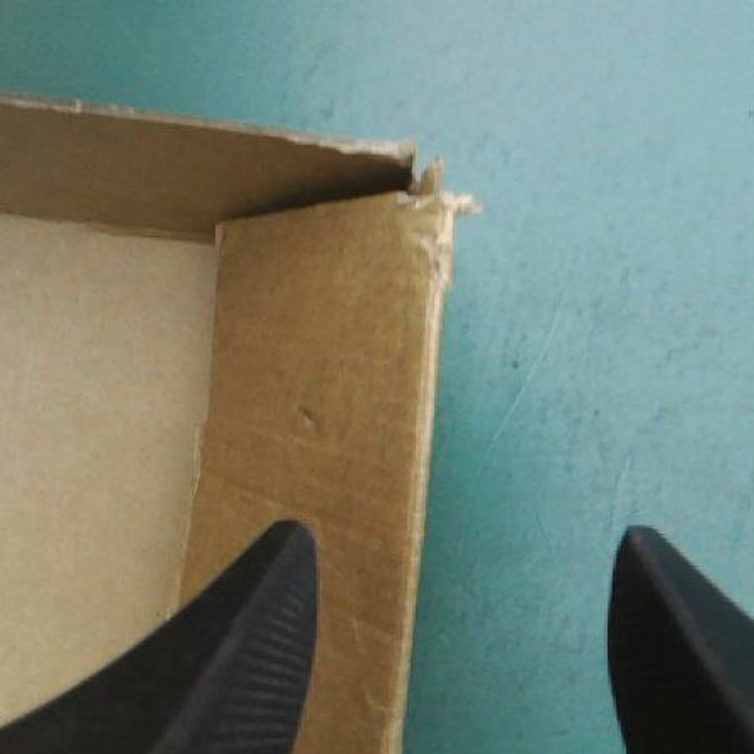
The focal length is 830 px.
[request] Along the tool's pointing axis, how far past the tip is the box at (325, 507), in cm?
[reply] 7
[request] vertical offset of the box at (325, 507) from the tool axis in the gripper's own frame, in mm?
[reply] down by 26
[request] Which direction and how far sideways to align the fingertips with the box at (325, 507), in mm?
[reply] left by 32
